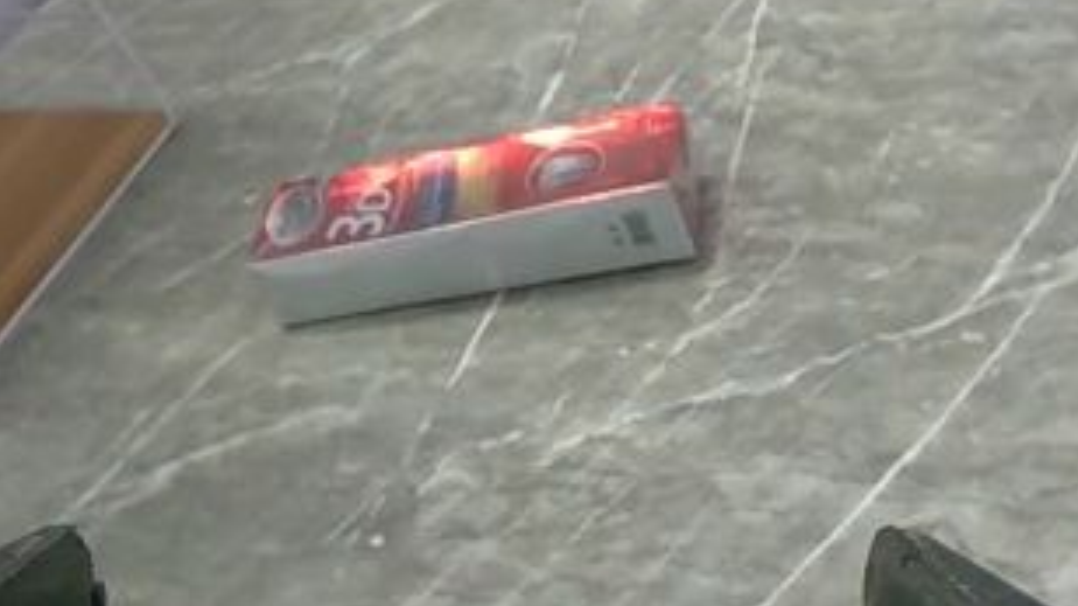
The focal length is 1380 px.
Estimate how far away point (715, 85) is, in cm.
64.1
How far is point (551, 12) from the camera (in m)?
0.732
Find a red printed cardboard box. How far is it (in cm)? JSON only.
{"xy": [579, 197], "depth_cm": 55.2}
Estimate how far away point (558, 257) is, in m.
0.572
